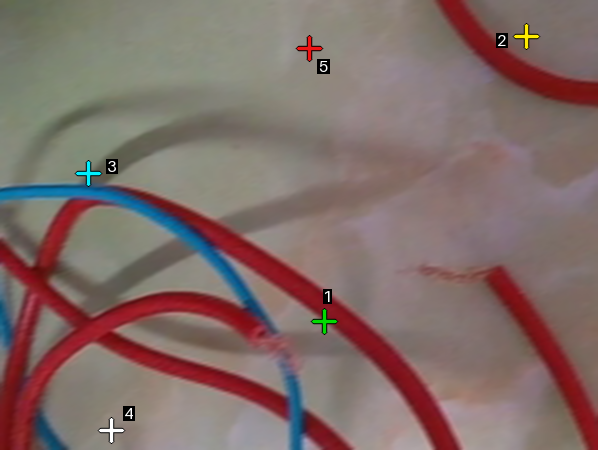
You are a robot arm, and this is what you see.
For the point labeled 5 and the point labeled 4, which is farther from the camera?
point labeled 4

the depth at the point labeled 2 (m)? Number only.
0.12

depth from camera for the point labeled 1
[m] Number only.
0.13

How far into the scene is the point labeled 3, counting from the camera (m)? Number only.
0.15

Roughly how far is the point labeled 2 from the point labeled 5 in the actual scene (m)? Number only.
0.03

